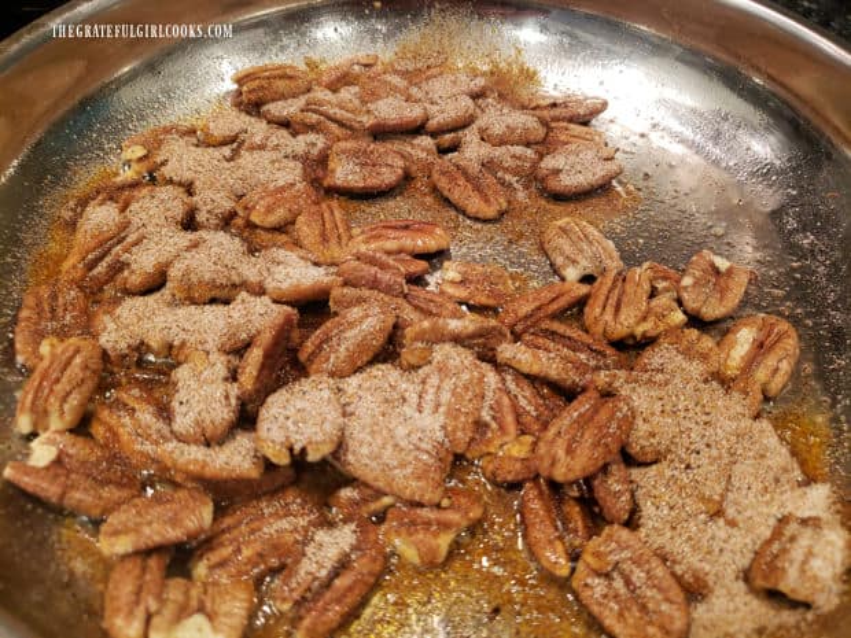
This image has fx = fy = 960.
- Judging by the image, how wide do you think the brown nut at x=255, y=537 is?
- Best guess: 1.5cm.
- how far away is the brown nut at x=255, y=537 from the pecan half at x=165, y=449
- About 2.6cm apart.
- how long is the pecan half at x=165, y=449
- It's 3.7cm long.
